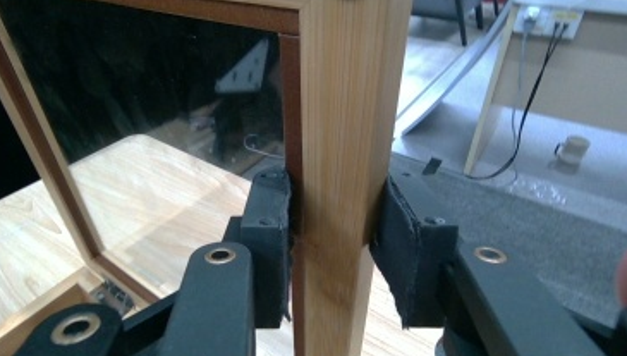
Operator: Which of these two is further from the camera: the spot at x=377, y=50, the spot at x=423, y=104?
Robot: the spot at x=423, y=104
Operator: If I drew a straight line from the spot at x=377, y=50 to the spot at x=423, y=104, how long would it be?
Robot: 2.06 m
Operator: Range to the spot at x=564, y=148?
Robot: 1.65 m
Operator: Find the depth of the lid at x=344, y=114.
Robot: 0.08 m
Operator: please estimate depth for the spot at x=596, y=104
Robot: 1.21 m
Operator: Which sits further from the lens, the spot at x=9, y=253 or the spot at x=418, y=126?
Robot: the spot at x=418, y=126
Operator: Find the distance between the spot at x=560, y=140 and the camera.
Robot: 1.79 m
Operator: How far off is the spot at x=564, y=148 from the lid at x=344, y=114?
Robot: 1.91 m
